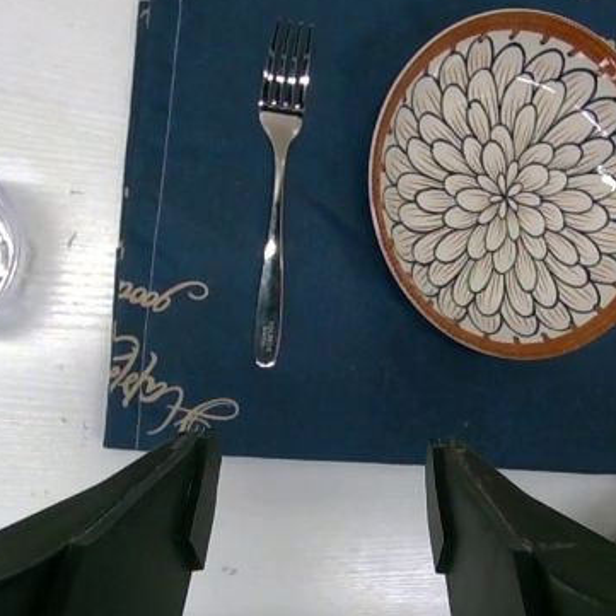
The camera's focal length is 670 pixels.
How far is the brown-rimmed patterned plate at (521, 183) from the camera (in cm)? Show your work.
Actual span ≈ 20.6 cm
Opposite edges: (519, 11), (519, 357)
Span in pixels = 357 - 11 = 346 px
Depth = focal length × actual span / span in pixels = 670 × 20.6 / 346 = 39.9 cm
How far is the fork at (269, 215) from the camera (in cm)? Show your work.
Actual span ≈ 19.3 cm
Opposite edges: (254, 354), (291, 22)
Span in pixels = √((291 - 254)² + (354 - 22)²) = 334 px
Depth = focal length × actual span / span in pixels = 670 × 19.3 / 334 = 38.7 cm
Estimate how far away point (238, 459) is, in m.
0.403
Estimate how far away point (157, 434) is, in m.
0.384
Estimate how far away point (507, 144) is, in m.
0.425
